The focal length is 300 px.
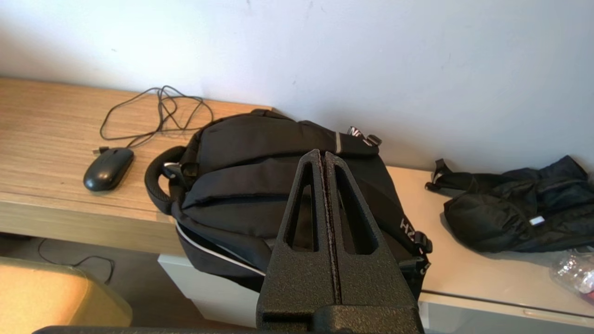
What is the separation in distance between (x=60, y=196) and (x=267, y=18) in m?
0.54

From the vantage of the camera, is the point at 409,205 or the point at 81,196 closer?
the point at 81,196

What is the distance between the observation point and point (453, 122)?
0.69 metres

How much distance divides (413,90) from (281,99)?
299mm

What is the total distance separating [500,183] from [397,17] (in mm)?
477

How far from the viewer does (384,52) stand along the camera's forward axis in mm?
597

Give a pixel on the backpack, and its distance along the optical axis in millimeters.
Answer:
(260,185), 436 millimeters

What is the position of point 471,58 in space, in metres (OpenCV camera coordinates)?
(0.337, -0.219, 0.580)

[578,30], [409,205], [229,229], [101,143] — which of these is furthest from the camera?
[409,205]

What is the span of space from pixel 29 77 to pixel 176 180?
662 mm

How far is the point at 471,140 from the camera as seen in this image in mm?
723

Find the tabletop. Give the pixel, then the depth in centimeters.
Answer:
[41,139], 67.8 centimeters

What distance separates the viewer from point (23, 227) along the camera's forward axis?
2.334 feet

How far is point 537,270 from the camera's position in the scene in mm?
640

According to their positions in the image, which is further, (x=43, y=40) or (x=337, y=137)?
(x=43, y=40)

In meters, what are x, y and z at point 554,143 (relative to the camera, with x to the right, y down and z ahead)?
(0.595, -0.065, 0.689)

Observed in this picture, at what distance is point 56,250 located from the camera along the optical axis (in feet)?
4.16

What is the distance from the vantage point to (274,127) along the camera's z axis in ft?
1.80

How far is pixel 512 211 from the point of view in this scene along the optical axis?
0.63 meters
